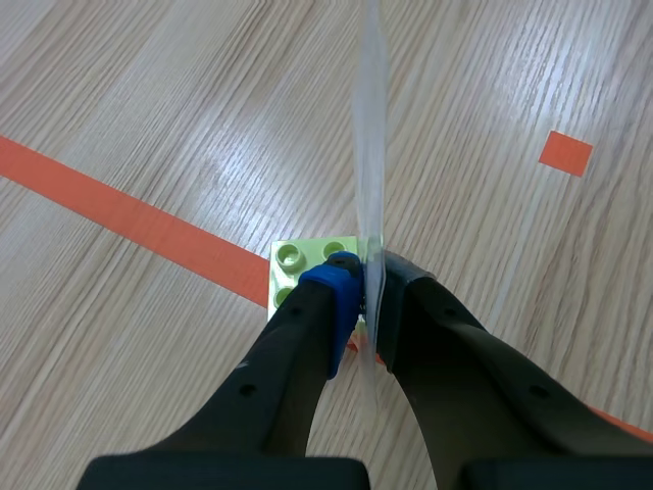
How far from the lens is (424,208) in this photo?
7.42 inches

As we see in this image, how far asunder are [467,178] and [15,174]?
246 millimetres

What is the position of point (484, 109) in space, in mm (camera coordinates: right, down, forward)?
(78, -73, 202)

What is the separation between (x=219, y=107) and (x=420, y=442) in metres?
0.194

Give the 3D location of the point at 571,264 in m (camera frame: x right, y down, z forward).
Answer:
(0.104, 0.005, 0.172)

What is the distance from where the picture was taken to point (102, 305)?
192mm

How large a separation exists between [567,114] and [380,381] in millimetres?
157

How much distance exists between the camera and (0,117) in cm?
23.9

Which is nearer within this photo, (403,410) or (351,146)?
(403,410)

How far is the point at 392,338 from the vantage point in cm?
11.5

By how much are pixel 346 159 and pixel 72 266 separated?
148 millimetres

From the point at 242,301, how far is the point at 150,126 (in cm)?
11.8

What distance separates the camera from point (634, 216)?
175mm

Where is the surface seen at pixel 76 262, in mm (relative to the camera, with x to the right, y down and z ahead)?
(-129, 5, 202)

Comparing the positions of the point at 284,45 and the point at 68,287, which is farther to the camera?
the point at 284,45

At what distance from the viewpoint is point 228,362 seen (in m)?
0.176

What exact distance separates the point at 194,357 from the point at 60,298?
0.078 metres

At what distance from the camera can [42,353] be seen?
0.188 m

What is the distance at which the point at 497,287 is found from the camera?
17.3cm

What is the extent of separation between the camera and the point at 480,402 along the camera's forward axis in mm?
75

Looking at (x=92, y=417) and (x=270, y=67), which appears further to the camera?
(x=270, y=67)

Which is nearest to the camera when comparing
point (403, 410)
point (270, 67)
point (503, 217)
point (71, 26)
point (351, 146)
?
point (403, 410)

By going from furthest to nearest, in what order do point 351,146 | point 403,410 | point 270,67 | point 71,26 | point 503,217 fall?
1. point 71,26
2. point 270,67
3. point 351,146
4. point 503,217
5. point 403,410
